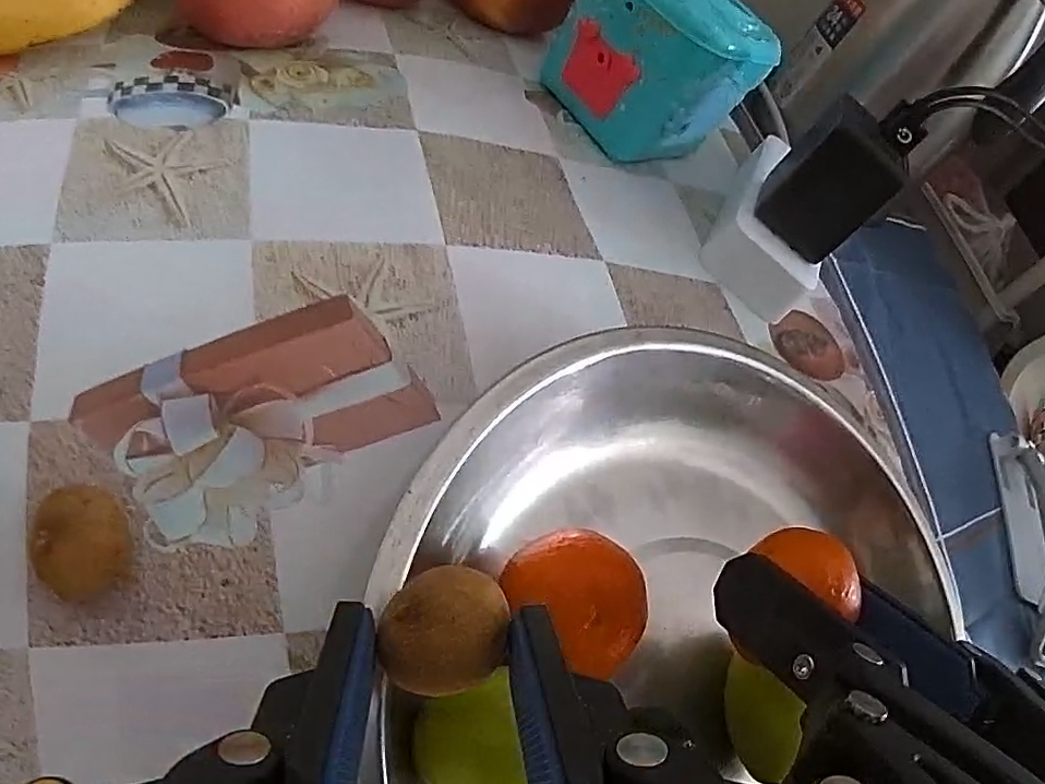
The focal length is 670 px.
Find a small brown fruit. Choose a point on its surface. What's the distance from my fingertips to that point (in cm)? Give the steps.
Where the fingertips would meet: at (432, 619), depth: about 13.1 cm
Small brown fruit: at (443, 629), depth: about 11.6 cm
Forward = object depth - fingertip depth = 11.6 - 13.1 = -1.5 cm
Right of the fingertips: about 0.2 cm
Down from the fingertips: about -0.2 cm
Straight-line distance = sqrt(forward^2 + right^2 + down^2) = sqrt((-1.5)^2 + 0.2^2 + (-0.2)^2) = 1.5 cm
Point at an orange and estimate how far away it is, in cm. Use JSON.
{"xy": [583, 574], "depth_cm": 15.5}
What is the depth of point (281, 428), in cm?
18.1
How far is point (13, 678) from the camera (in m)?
0.133
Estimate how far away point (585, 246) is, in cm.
24.8
